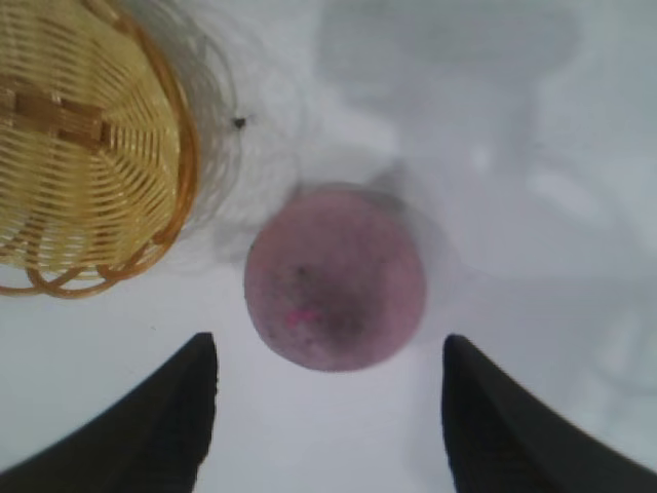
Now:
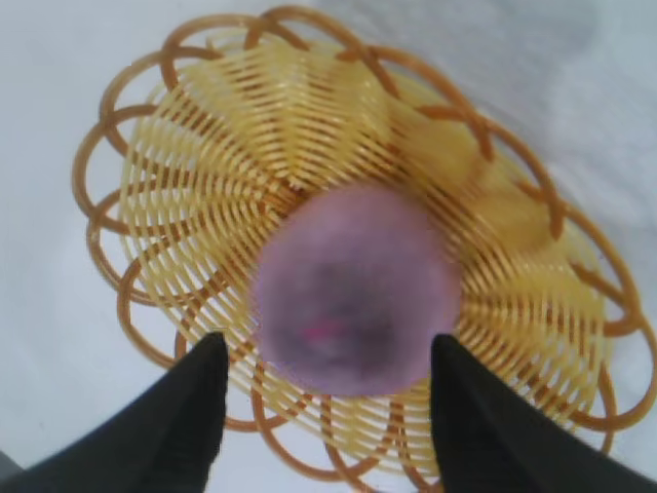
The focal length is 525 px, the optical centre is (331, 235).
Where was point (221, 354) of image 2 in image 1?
on the gripper
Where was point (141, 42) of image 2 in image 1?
out of view
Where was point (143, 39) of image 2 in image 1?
out of view
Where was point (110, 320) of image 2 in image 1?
out of view
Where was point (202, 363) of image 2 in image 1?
on the gripper
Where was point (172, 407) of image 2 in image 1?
on the gripper
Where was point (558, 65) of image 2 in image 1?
out of view
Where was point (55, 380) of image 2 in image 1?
out of view
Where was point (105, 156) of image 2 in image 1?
out of view
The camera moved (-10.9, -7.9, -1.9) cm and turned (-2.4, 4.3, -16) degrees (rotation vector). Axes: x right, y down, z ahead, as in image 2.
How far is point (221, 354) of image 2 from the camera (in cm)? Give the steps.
In image 1: it moves with the camera, so can't triangulate
Depth by eye: about 11.2 cm
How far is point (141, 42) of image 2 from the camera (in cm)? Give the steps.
In image 1: out of view, so can't triangulate
Depth by eye: about 20.8 cm
